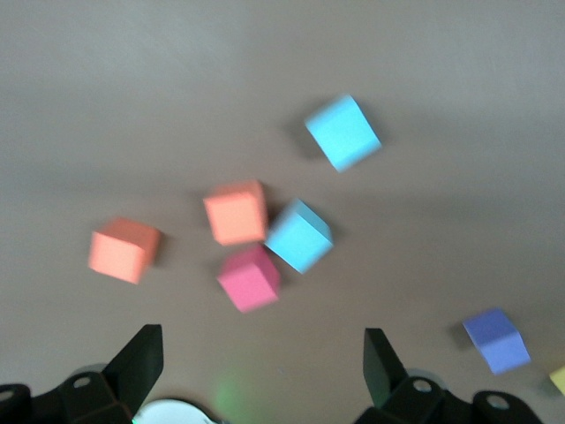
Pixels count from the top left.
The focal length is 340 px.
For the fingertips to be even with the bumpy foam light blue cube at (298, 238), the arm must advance 0.279 m.
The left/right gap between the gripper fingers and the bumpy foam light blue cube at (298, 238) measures 0.027 m to the right.
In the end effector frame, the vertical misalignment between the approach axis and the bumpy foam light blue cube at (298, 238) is 0.009 m up.
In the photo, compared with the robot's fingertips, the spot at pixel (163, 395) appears lower.
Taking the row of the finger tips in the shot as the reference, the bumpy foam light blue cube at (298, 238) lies above it.
